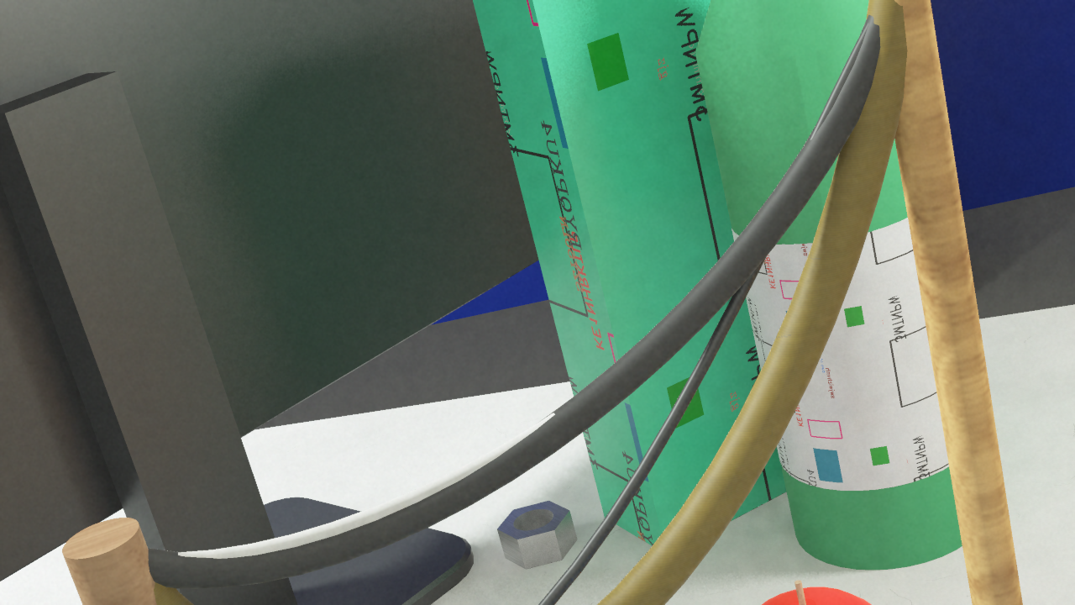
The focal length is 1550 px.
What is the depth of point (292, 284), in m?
0.770
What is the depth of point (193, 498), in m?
0.704
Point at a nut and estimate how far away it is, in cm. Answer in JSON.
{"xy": [537, 534], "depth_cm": 74.7}
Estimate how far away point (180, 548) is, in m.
0.700
